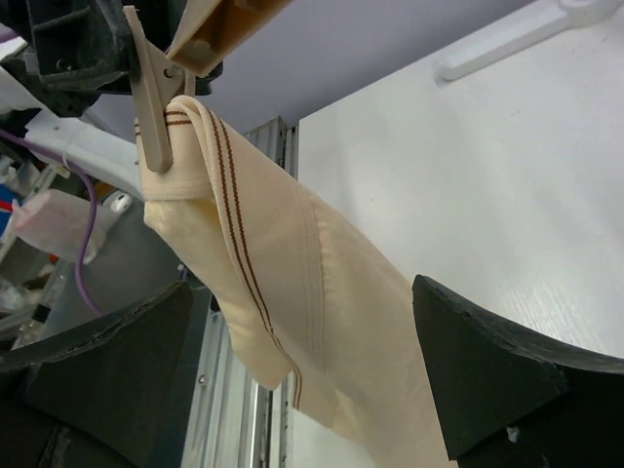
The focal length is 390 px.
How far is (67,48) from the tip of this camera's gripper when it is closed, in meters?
0.154

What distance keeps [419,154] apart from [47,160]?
473mm

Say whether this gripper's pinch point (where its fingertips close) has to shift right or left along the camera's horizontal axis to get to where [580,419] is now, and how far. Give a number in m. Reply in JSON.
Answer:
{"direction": "right", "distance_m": 0.044}

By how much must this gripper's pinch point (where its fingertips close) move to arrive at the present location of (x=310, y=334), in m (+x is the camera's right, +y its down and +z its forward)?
(0.004, 0.022, 0.014)

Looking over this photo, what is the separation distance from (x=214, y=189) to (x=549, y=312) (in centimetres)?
29.0

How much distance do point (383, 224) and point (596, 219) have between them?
199mm

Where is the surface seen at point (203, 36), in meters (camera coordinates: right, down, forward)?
(-0.030, -0.054, 0.102)

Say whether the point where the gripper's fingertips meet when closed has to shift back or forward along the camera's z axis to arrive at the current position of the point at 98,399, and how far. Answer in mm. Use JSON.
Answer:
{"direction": "back", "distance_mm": 63}

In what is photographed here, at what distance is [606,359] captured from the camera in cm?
7.1

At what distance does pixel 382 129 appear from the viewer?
542 mm

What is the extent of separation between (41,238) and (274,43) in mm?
538

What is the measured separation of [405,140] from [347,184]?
9.4cm

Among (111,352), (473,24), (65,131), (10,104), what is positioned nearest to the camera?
(111,352)

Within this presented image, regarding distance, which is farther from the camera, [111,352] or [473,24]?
[473,24]

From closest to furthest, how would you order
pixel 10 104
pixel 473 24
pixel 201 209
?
pixel 201 209, pixel 10 104, pixel 473 24

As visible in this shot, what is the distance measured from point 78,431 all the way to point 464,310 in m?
0.095

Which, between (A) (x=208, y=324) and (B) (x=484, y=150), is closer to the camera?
(B) (x=484, y=150)

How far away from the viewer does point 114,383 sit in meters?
0.092

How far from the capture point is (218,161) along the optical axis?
126mm

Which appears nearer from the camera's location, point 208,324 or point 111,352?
point 111,352

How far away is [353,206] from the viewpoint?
0.483 m

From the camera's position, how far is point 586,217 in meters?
0.328

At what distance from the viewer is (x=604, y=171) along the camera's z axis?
34.3cm

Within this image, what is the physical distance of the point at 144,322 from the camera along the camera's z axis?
10.8 cm

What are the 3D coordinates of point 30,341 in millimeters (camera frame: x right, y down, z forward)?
(-519, 192, 698)

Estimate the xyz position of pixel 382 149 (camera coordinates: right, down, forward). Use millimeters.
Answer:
(92, -117, 516)

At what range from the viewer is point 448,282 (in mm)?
361
